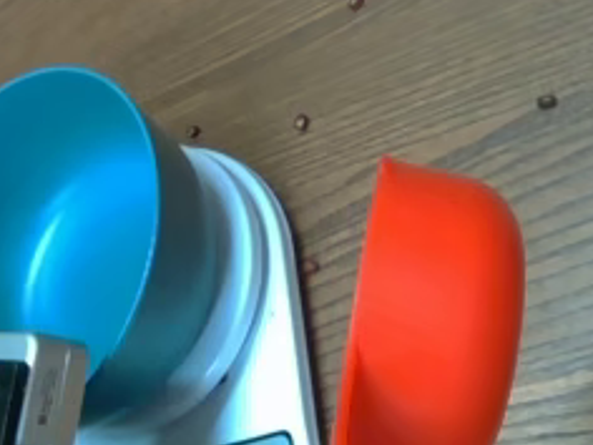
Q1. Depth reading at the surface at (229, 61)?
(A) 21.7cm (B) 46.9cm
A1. (B) 46.9cm

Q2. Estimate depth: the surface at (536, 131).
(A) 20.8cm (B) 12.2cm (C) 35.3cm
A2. (C) 35.3cm

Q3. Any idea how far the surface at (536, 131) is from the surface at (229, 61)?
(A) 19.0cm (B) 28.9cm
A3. (A) 19.0cm

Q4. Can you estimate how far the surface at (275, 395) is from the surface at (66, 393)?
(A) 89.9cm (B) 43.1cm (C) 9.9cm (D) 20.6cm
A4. (C) 9.9cm

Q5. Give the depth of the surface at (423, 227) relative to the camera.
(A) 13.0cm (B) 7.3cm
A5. (A) 13.0cm

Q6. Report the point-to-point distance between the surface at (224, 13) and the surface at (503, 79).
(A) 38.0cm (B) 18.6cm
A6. (B) 18.6cm

